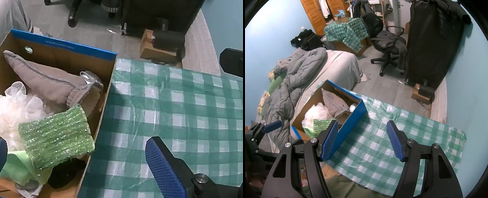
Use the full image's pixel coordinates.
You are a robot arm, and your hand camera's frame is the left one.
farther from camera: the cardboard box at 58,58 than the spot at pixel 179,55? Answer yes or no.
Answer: No.
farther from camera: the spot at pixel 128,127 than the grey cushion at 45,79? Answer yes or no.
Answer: Yes.
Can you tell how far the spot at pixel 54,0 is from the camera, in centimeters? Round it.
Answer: 142 cm.
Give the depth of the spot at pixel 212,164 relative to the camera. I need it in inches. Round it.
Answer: 16 in.
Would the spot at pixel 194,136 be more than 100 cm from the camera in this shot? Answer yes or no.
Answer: No.
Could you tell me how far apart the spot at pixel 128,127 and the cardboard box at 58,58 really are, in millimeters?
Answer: 208 mm.
